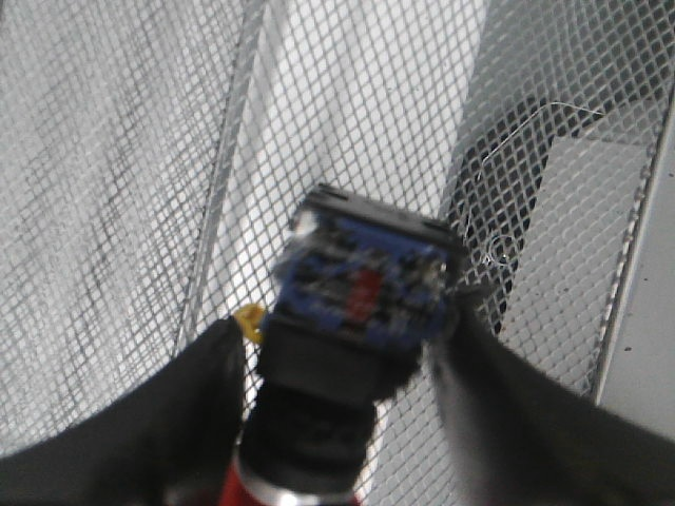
[request] If I'm looking through this camera, how far away is point x=246, y=201?
[A] 36.2 cm
[B] 22.5 cm
[C] 58.2 cm
[D] 93.7 cm
[reply] B
[request] Give me the direct distance from point x=246, y=201 to point x=435, y=260.
[A] 36.1 cm
[B] 58.4 cm
[C] 22.4 cm
[D] 13.9 cm
[reply] D
[request] what is distance of point x=359, y=232 to the camera
[A] 10.1 cm
[B] 4.8 cm
[C] 2.3 cm
[reply] A
[request] Would you say point x=114, y=54 is behind point x=616, y=448, depth-wise, from the camera's view?
[A] No
[B] Yes
[reply] B
